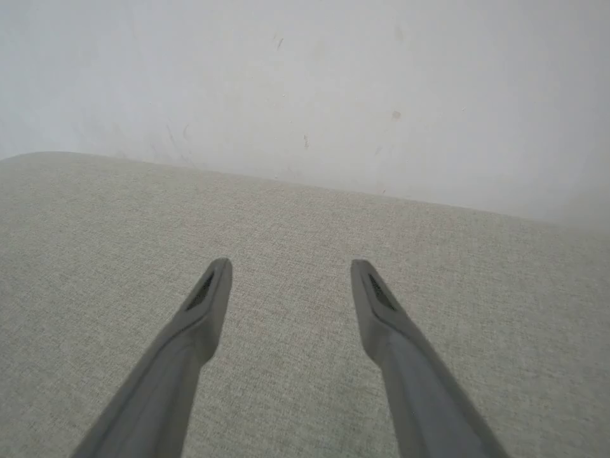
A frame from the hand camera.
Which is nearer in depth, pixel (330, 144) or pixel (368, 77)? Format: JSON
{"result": "pixel (368, 77)"}

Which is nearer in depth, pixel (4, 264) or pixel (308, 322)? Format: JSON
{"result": "pixel (308, 322)"}

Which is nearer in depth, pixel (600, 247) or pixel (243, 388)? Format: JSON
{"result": "pixel (243, 388)"}

